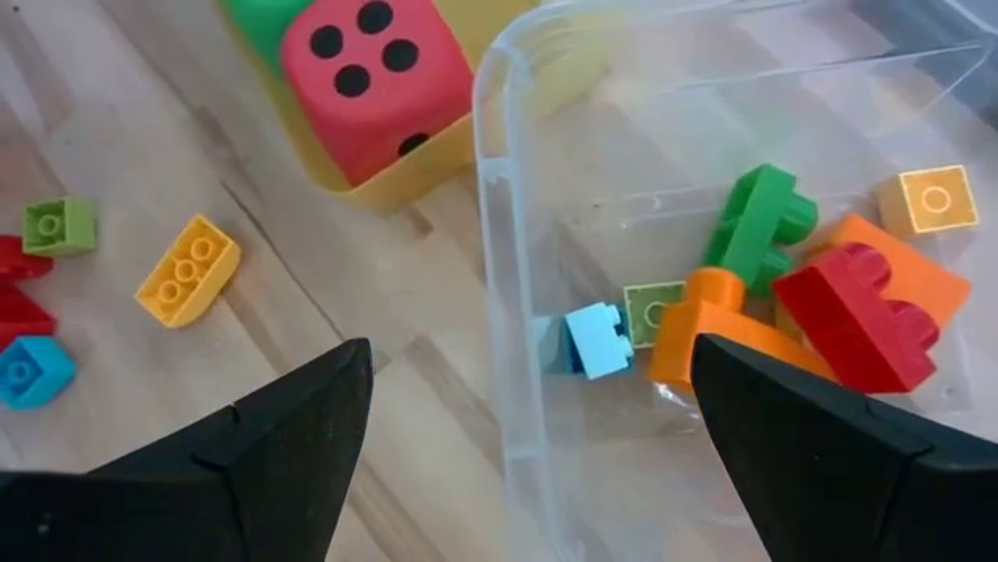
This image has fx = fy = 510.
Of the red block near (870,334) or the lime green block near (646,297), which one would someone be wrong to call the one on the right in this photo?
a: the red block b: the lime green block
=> b: the lime green block
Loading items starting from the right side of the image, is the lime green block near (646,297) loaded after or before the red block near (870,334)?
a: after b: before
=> a: after
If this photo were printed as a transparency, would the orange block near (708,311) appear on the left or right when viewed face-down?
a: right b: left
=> b: left
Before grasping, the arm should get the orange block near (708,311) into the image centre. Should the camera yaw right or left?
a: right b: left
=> a: right
